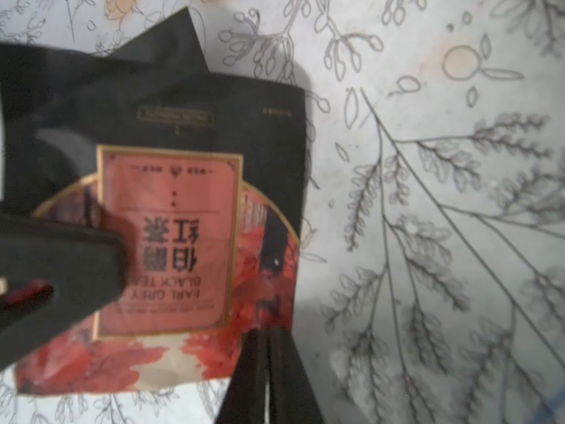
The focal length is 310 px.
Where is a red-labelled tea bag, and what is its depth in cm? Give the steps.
Pixel: (174, 204)
Edge pixels: (6, 210), (303, 193)
Size in pixels = sqrt((303 - 6)^2 + (210 - 193)^2) = 297 px
Actual size: about 7.9 cm
Distance = focal length * actual size / size in pixels = 310 * 7.9 / 297 = 8.2 cm
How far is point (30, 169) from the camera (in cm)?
7.6
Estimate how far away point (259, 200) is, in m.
0.09
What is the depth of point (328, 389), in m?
0.09
